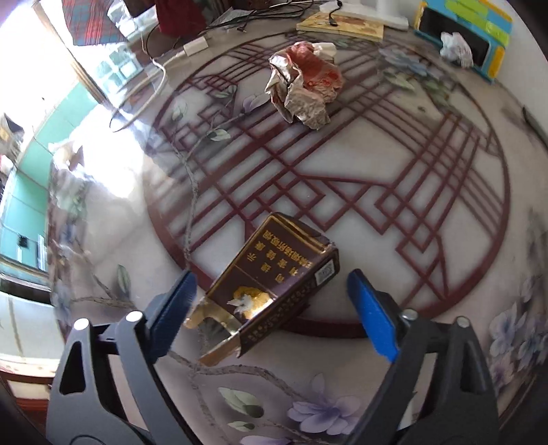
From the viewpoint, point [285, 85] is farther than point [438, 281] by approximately 40 millimeters.
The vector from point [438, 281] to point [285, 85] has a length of 183 millimeters.
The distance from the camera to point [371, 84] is 180 millimeters.
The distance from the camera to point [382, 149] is 147 millimeters.
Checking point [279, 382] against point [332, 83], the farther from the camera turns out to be point [332, 83].
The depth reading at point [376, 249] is 121 millimeters.
